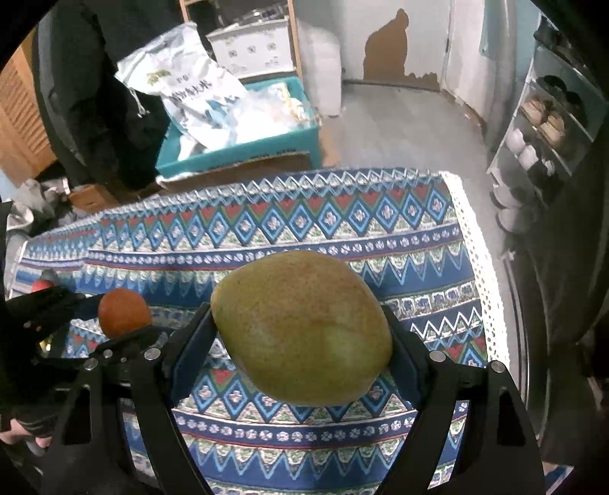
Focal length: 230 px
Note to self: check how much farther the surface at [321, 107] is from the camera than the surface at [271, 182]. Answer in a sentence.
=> Compared with the surface at [271, 182], the surface at [321, 107] is farther from the lens by 65.1cm.
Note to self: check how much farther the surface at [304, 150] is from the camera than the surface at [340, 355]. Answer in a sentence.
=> Compared with the surface at [340, 355], the surface at [304, 150] is farther from the lens by 36.9cm.
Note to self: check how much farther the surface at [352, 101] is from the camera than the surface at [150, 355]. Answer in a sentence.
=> Compared with the surface at [150, 355], the surface at [352, 101] is farther from the lens by 100.4cm.
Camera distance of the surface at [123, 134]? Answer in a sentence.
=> The range from the camera to the surface at [123, 134] is 48.0cm.
